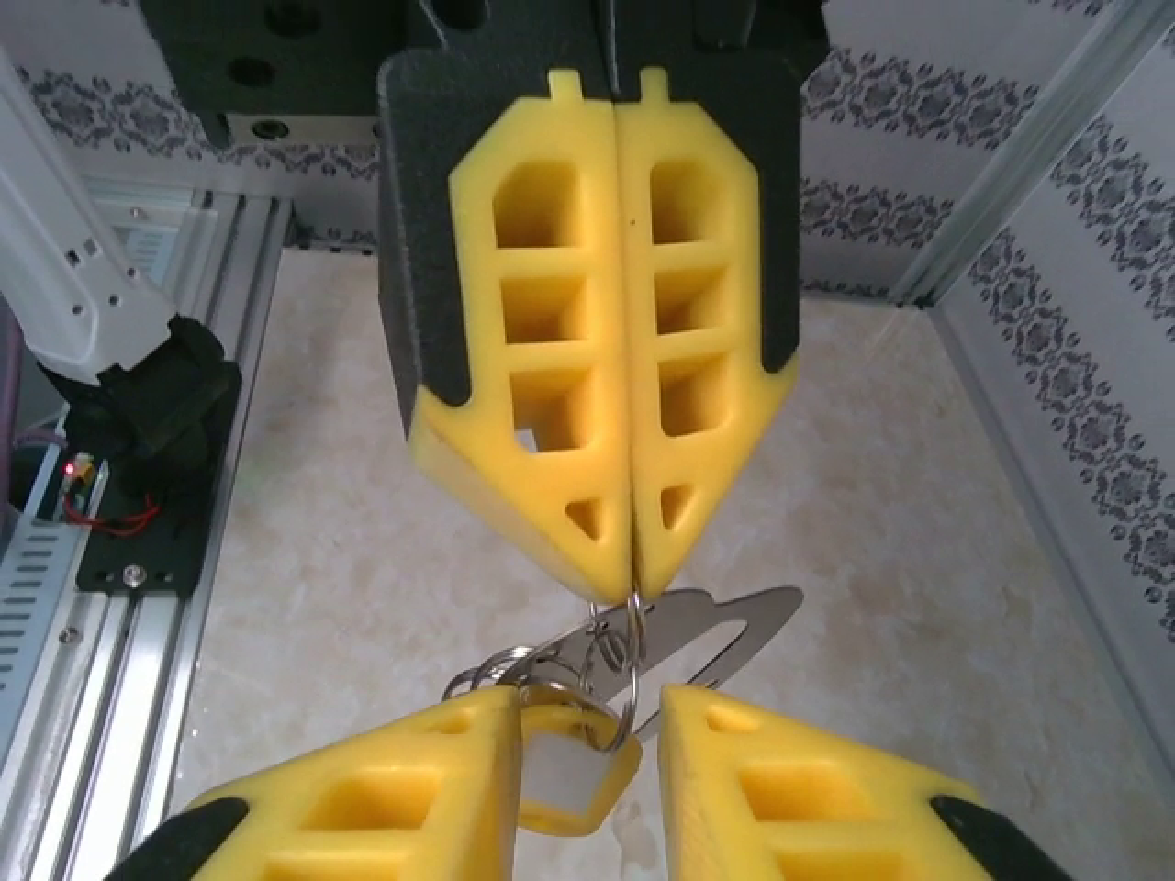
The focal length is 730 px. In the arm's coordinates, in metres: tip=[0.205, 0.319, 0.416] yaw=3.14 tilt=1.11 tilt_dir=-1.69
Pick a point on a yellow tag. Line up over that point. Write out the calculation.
Yellow tag: pixel (573, 780)
Where the gripper would land: (560, 763)
Offset right in the picture ~ 0.003 m
Offset up in the picture ~ -0.001 m
Picture right, in the arm's axes = (cos(yaw), sin(yaw)) = (cos(3.14), sin(3.14)) = (-1.000, 0.002)
Picture up, in the arm's axes = (-sin(yaw), cos(yaw)) = (-0.002, -1.000)
Move = offset right * picture right + offset up * picture up = 0.003 * (-1.000, 0.002) + (-0.001) * (-0.002, -1.000) = (-0.003, 0.001) m
Goal = tip + move = (0.205, 0.319) + (-0.003, 0.001) = (0.202, 0.320) m
Length of the move = sqrt((-0.003)**2 + 0.001**2) = 0.003 m
Lined up to begin with (within 0.02 m)? 0.003 < 0.02, so yes
